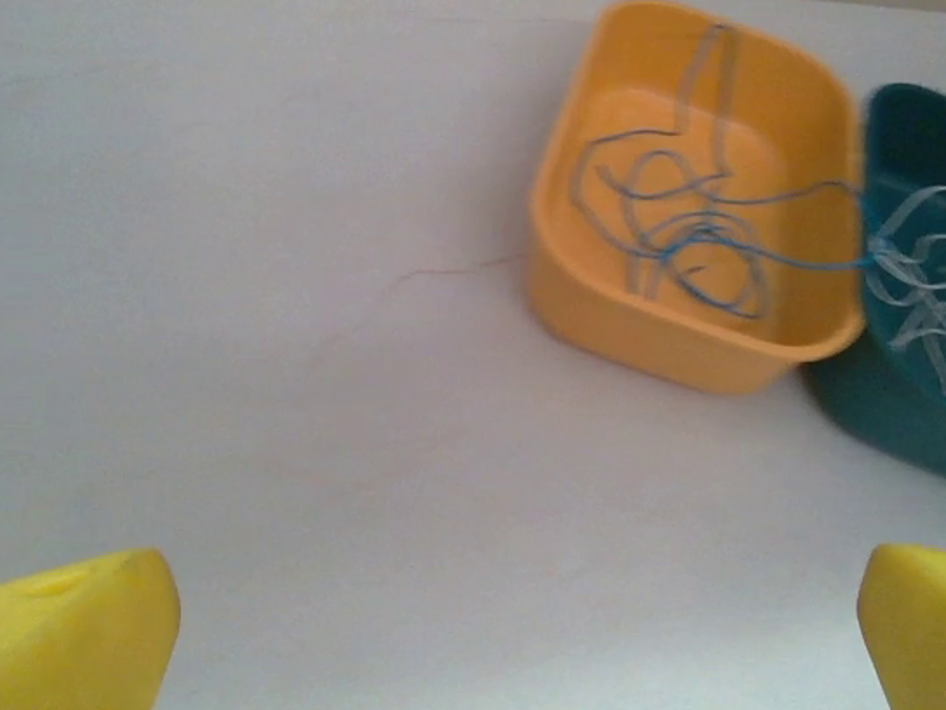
The forward distance from the fingertips along the approach axis to the orange tray at 792,124 is 0.389 meters.
Compared with the fingertips, the orange tray at 792,124 sits off to the side by 0.182 meters to the right.
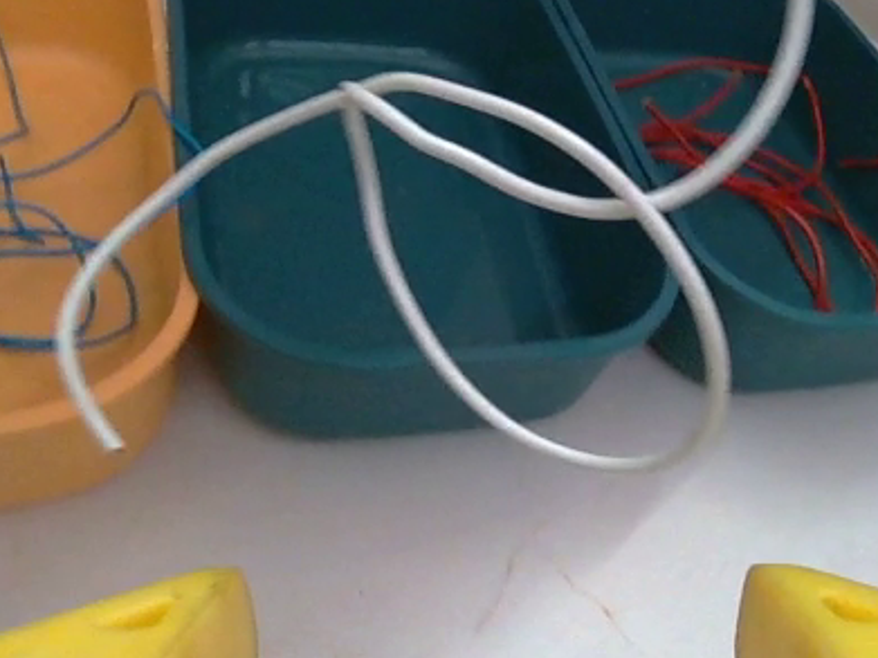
The forward distance from the fingertips along the approach axis to the dark teal plastic tray at 643,5 is 0.418 meters.
Compared with the fingertips, the dark teal plastic tray at 643,5 sits off to the side by 0.081 meters to the right.
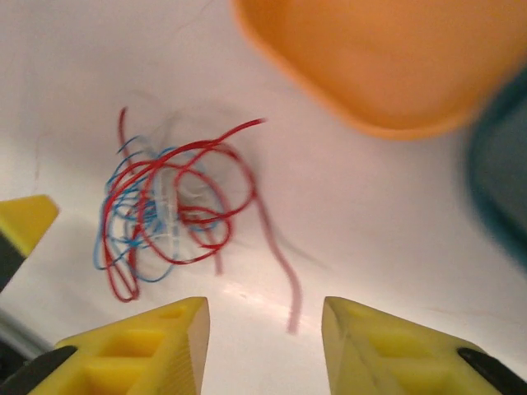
The forward distance from the fingertips along the approach axis to the orange tray at 407,69 is 0.154 meters.
Compared with the fingertips, the orange tray at 407,69 sits off to the side by 0.091 meters to the right.
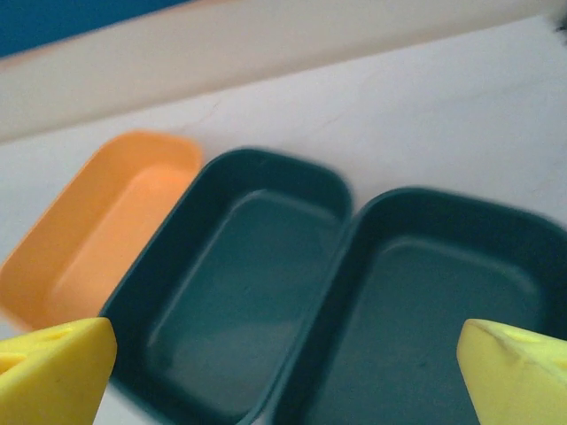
The forward distance from the fingertips along the approach axis to the orange tray at 62,274 is 0.259 meters.
Compared with the fingertips, the orange tray at 62,274 sits off to the side by 0.263 meters to the left.
